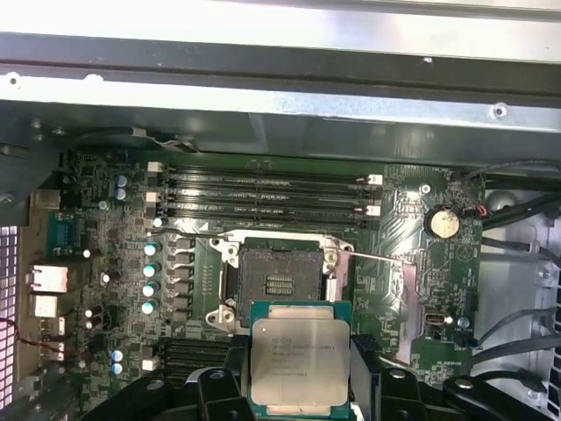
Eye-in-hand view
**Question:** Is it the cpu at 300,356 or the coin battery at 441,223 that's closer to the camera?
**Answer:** the cpu

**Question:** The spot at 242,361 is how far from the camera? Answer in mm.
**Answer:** 130 millimeters

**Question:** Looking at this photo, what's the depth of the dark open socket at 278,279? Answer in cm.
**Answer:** 24.8 centimeters

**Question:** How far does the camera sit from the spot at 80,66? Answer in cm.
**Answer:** 9.8 centimeters

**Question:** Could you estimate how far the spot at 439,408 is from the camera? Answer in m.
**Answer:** 0.102 meters

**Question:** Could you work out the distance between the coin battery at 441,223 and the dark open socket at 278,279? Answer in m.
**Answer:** 0.122 meters

